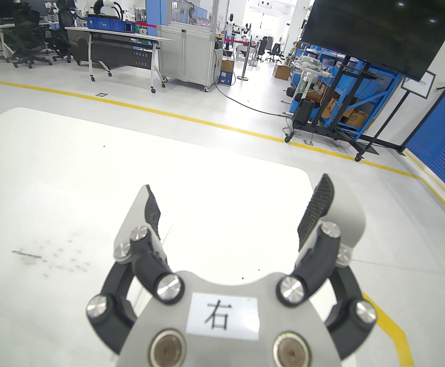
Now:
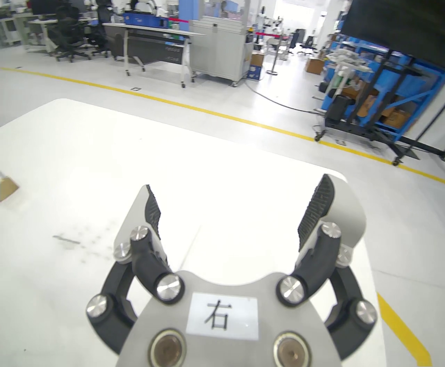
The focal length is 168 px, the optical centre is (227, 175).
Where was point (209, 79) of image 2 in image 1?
[180, 84]
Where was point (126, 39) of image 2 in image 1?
[90, 43]
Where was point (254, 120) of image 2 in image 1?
[227, 124]
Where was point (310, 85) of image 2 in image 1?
[279, 90]
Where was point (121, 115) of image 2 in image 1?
[85, 121]
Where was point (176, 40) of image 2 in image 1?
[144, 45]
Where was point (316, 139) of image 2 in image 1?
[286, 140]
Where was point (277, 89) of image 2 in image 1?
[248, 94]
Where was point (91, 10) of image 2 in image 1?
[52, 13]
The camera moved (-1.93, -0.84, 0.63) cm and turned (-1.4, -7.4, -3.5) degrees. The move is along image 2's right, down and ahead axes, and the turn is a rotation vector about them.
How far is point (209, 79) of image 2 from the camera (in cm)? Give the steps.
In image 1: (180, 84)
Lens distortion: small
Without the rotation = (180, 84) rotated by (1.4, 7.4, 3.5) degrees = (208, 79)
Shift in x = 208 − 209 = -1 px, too small to triangulate
Depth ≈ 307.1 cm
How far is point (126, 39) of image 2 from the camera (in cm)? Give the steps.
In image 1: (90, 43)
Lens distortion: too large to triangulate
Depth ≈ 249.1 cm
